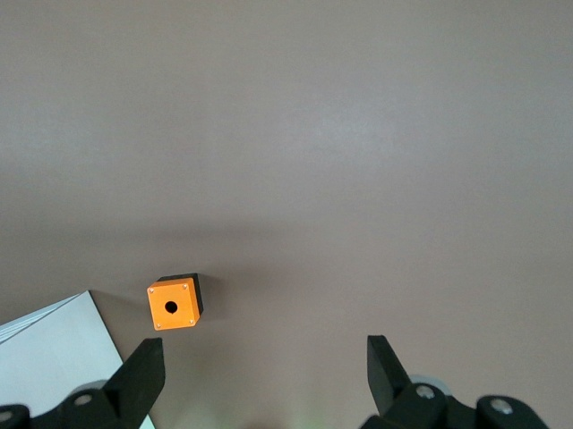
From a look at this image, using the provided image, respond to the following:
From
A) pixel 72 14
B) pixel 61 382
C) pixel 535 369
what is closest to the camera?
pixel 61 382

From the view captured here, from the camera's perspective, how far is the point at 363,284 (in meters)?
0.649

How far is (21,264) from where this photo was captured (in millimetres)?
644

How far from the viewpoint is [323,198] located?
0.627m

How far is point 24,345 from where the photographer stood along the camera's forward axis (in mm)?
471

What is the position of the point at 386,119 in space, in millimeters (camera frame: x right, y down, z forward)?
(172, -170, 608)

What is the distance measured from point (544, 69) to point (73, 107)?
2.713 feet

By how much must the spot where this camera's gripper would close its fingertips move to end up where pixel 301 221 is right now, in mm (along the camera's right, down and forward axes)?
(34, -50, 469)

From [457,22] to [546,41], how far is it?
0.158 meters

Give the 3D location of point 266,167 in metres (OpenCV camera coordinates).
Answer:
(-0.040, -0.087, 0.620)

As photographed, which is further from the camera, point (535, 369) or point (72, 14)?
point (535, 369)

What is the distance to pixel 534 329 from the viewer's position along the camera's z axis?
659mm

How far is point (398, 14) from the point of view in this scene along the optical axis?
0.584 m

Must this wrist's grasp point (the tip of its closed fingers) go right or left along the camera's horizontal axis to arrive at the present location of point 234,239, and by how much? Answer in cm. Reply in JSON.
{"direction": "left", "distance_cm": 8.9}

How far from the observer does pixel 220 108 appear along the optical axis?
60.7 centimetres

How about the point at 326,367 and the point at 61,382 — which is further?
the point at 326,367

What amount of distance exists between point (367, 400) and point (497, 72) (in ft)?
2.151

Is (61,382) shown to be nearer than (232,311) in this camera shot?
Yes

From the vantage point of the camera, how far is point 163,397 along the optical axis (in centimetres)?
68.1

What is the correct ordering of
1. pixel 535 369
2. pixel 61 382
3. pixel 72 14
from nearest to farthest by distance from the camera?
pixel 61 382, pixel 72 14, pixel 535 369

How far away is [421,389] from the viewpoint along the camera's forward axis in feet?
0.346

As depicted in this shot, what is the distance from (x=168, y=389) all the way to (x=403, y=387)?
0.691 m

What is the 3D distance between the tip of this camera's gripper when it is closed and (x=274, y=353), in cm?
54.5

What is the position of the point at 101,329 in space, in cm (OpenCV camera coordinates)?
(-34.8, 21.2, 64.0)

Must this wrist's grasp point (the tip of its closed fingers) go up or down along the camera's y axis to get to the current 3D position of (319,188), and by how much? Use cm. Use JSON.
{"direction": "up", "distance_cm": 11.0}

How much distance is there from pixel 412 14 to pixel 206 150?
16.70 inches

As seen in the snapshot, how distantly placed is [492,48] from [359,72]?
0.764ft
